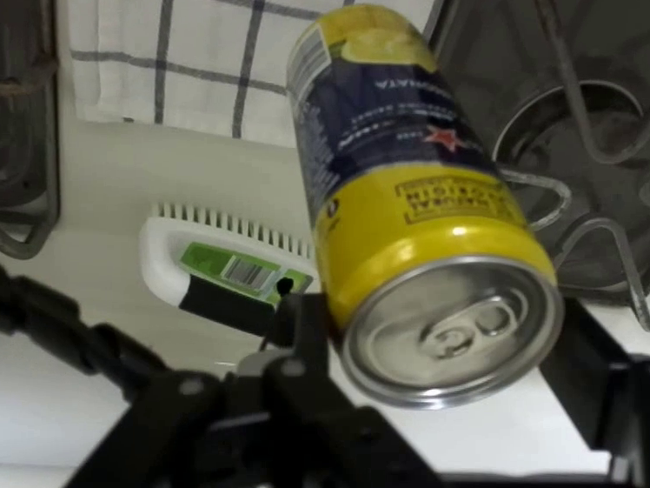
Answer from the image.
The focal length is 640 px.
Q: Tell me the width of the can at (398, 136) in the real world. Tell me briefly.
A: roughly 48 millimeters
Q: Straight-line distance, the can at (398, 136) to the white brush at (234, 270)? Tell me briefly.
A: It's about 212 millimeters.
Q: Which is nearer in depth, the white brush at (234, 270) or the can at (398, 136)? Tell me briefly.
A: The can is nearer the lens.
